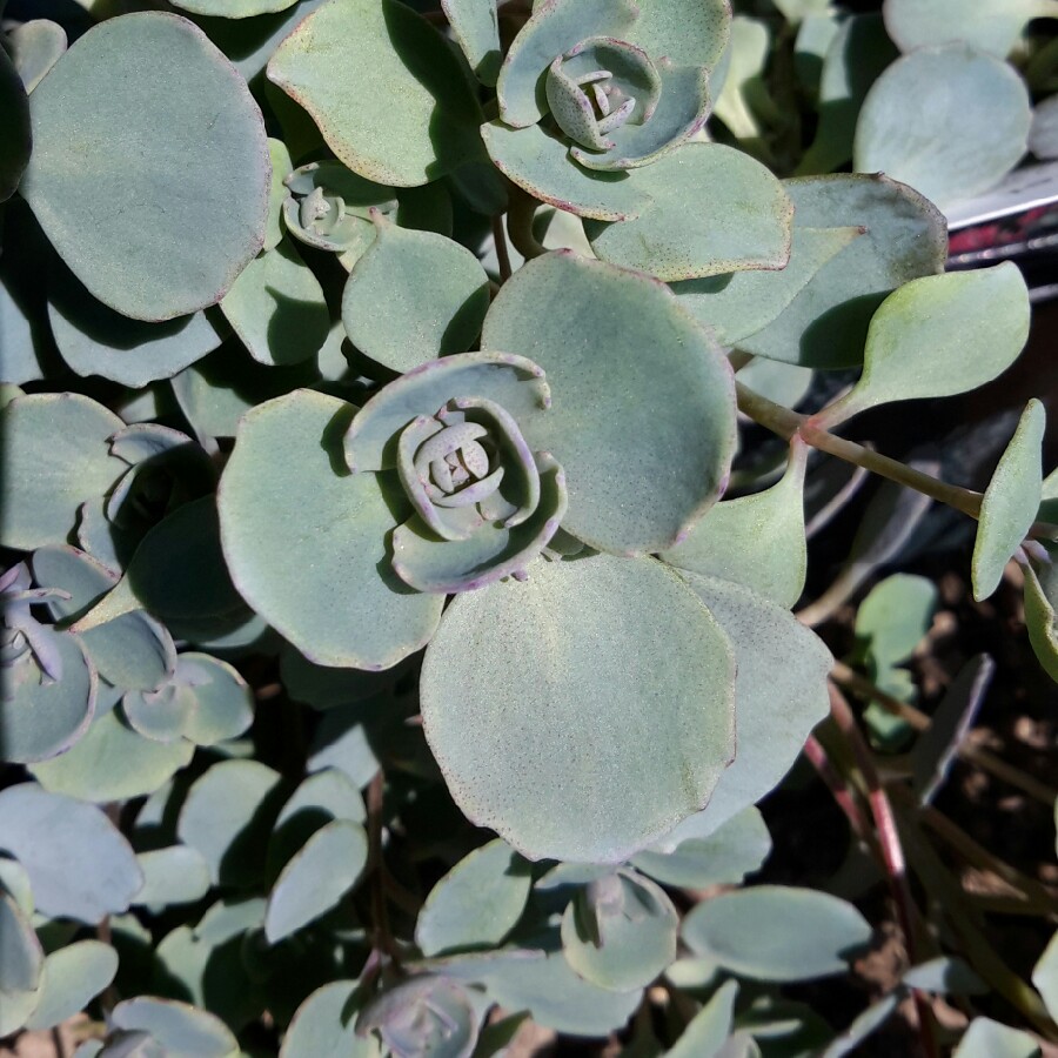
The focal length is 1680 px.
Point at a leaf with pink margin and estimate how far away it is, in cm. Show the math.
Location: (436, 394)
Endpoints: (345, 441), (537, 366)
Size in pixels = √((537 - 345)² + (441 - 366)²) = 206 px
True size ≈ 1.4 cm
Depth = focal length · true size / size in pixels = 1680 · 1.4 / 206 = 11.4 cm
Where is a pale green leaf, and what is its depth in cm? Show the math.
Location: (621, 399)
Endpoints: (553, 253), (682, 533)
Size in pixels = √((682 - 553)² + (533 - 253)²) = 308 px
True size ≈ 2.1 cm
Depth = focal length · true size / size in pixels = 1680 · 2.1 / 308 = 11.5 cm
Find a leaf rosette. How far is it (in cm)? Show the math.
Location: (463, 468)
Endpoints: (447, 357), (480, 586)
Size in pixels = √((480 - 447)² + (586 - 357)²) = 231 px
True size ≈ 1.6 cm
Depth = focal length · true size / size in pixels = 1680 · 1.6 / 231 = 11.6 cm
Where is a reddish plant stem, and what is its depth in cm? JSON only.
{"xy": [501, 248], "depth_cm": 14.0}
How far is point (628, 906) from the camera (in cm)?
16.0
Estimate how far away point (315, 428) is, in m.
0.117
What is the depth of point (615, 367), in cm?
11.5
